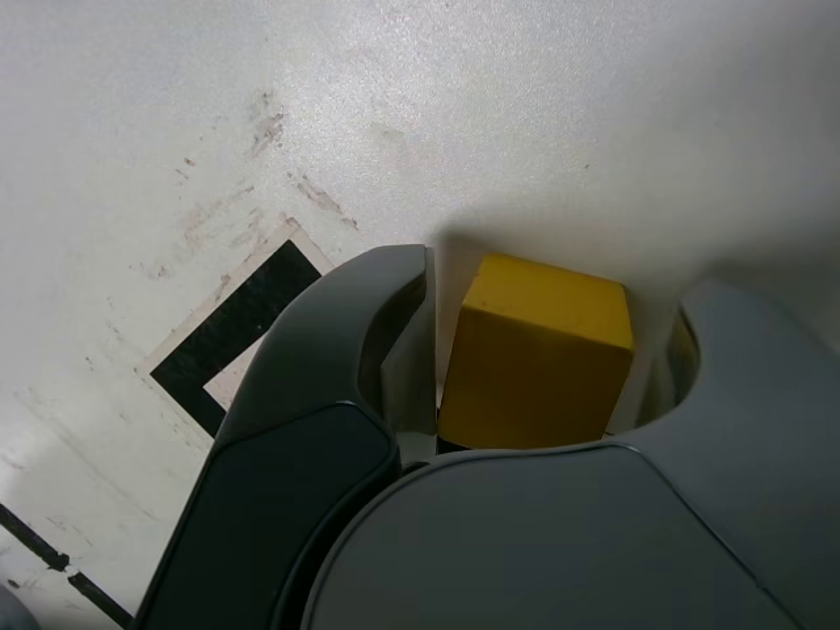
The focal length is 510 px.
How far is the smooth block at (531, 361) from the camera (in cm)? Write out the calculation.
Actual size ≈ 3.8 cm
Endpoints: (453, 343), (624, 384)
Size in the image = √((624 - 453)² + (384 - 343)²) = 176 px
Distance = focal length × actual size / size in the image = 510 × 3.8 / 176 = 11.0 cm
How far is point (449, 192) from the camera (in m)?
0.145
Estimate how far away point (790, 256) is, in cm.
12.8
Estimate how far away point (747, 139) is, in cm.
12.0
